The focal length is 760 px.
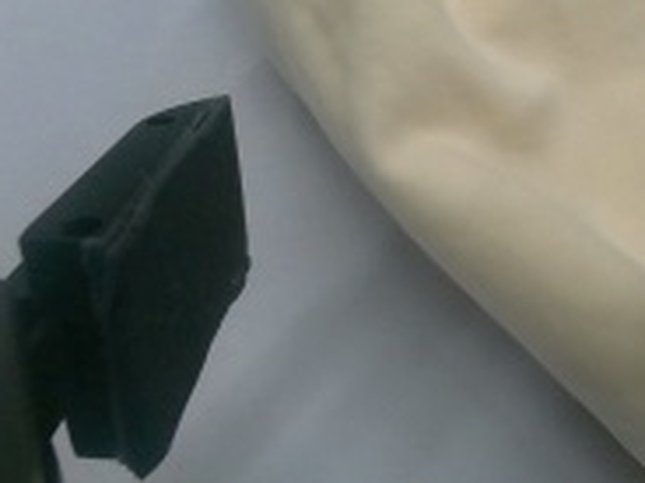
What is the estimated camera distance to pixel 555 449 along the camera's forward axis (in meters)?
0.15

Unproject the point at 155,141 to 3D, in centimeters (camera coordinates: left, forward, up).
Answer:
(2.0, 9.9, 1.3)

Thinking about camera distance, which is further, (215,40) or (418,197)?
(215,40)

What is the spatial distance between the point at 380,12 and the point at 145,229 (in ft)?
0.19

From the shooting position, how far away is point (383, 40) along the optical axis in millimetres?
122

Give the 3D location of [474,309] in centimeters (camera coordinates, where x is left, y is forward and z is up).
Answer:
(-3.2, 15.7, -1.4)

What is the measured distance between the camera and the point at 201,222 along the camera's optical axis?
0.10m

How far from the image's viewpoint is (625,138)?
13.0 cm

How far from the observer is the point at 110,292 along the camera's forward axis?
0.08m

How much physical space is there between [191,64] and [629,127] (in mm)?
100

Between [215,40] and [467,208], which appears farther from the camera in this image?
[215,40]

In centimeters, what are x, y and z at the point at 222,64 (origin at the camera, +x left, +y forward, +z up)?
(2.2, 18.0, 4.1)

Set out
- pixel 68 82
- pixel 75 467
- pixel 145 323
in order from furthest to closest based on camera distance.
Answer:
pixel 68 82 > pixel 75 467 > pixel 145 323

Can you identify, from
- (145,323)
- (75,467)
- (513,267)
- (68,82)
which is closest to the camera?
(145,323)

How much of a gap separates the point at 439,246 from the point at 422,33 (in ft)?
0.12

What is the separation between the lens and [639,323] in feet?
0.38

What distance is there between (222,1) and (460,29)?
0.266 feet

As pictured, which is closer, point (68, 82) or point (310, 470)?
point (310, 470)

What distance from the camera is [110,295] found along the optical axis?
79mm

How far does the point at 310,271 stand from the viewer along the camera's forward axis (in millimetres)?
160

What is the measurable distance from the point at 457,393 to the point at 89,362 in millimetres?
88

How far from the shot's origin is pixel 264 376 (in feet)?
0.50

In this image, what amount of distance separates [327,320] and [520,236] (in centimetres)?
5.1
